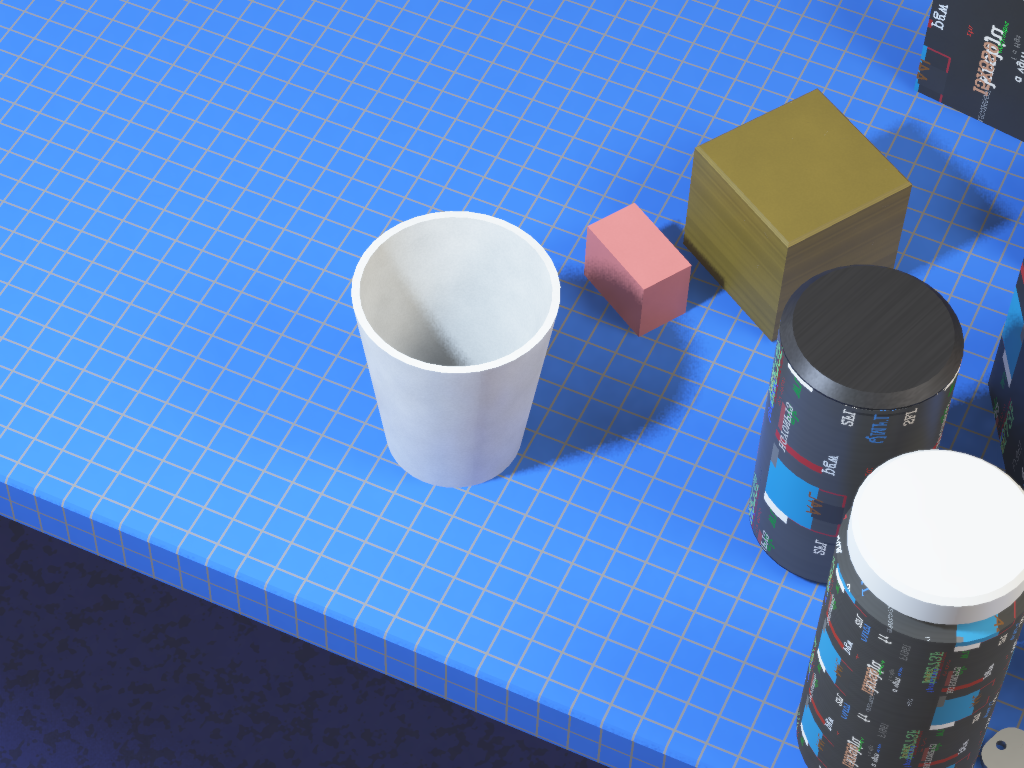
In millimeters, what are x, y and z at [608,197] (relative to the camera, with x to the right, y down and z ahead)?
(42, -81, 1121)

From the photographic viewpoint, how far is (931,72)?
45.24 inches

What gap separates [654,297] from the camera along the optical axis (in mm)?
1059

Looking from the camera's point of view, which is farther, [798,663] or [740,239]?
[740,239]

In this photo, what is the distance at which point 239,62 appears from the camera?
1164 millimetres

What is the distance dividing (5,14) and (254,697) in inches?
32.36

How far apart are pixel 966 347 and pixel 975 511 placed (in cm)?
23.7

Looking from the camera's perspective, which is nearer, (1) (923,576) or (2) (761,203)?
(1) (923,576)

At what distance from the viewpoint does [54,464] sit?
3.372 ft

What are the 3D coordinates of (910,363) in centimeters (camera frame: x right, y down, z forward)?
(14.1, -0.7, 91.5)

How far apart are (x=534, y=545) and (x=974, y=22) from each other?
0.307m

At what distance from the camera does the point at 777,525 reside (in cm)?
98.6

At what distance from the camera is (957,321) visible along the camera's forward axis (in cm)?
93.1

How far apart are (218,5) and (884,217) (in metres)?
0.332

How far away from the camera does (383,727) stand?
1884mm

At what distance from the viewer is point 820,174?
1047 millimetres

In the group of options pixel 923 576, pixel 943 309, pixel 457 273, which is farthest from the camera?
pixel 457 273
